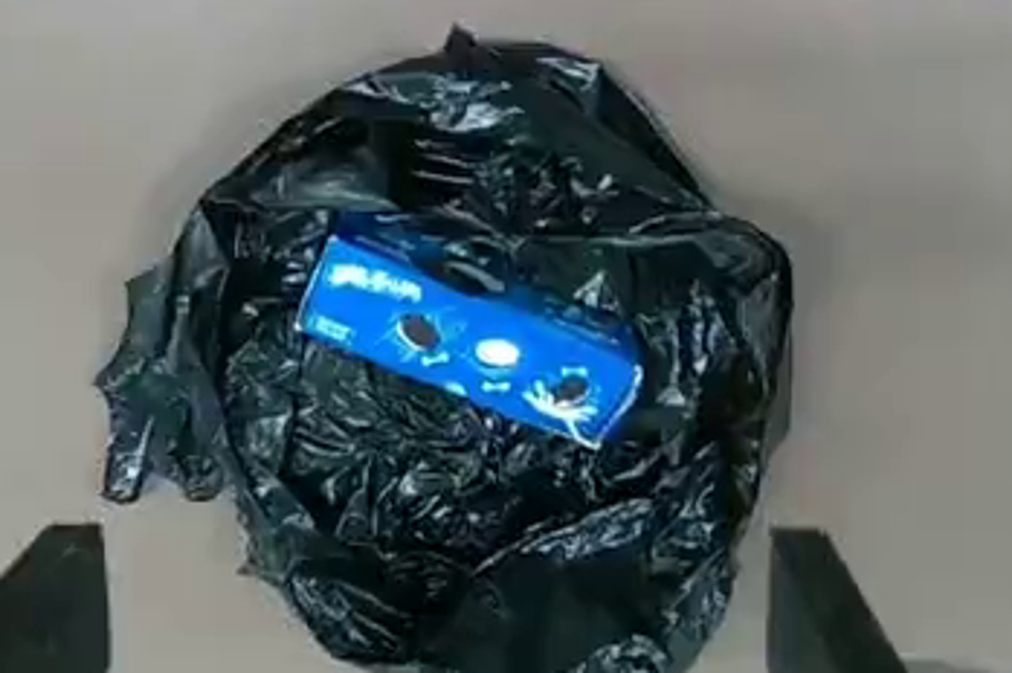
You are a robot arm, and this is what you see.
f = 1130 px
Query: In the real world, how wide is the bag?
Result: 13.4 inches
